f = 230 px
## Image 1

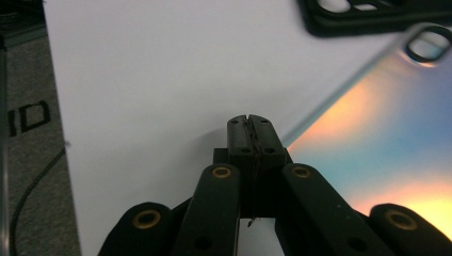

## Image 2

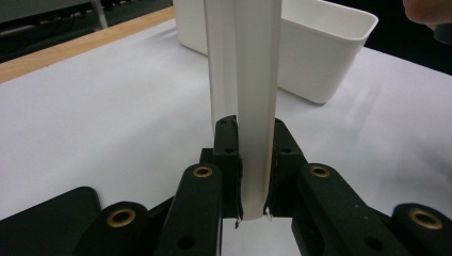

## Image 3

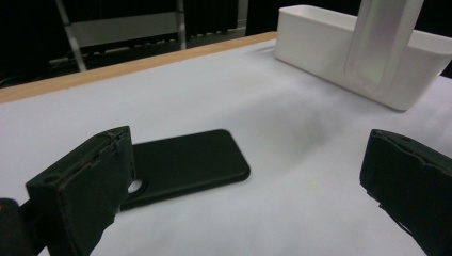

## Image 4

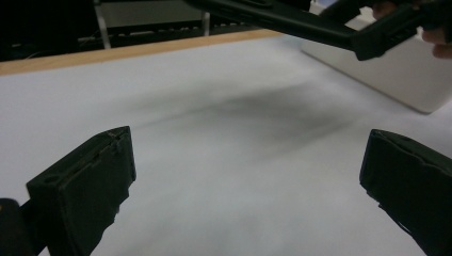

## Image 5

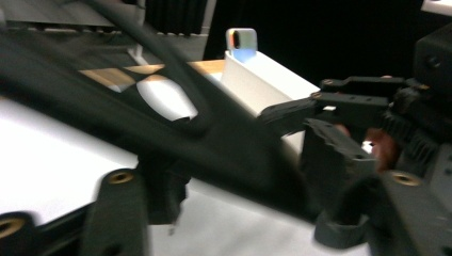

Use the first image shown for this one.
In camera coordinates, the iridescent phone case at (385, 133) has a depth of 4.7 inches.
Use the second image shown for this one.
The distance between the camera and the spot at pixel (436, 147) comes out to 10.5 inches.
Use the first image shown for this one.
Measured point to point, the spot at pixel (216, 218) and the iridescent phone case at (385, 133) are 4.3 inches apart.
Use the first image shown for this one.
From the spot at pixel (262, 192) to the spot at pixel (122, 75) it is 4.4 inches.
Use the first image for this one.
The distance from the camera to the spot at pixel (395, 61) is 5.4 inches.
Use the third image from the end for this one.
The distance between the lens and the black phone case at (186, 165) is 9.2 inches.
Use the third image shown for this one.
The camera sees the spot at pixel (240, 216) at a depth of 8.0 inches.
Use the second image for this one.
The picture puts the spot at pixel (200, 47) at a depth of 14.4 inches.
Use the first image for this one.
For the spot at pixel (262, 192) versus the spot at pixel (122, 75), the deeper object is the spot at pixel (122, 75).
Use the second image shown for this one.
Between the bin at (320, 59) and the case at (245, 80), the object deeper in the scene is the bin.
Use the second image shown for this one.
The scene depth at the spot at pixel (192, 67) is 13.8 inches.
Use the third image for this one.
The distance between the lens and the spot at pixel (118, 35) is 62.4 inches.
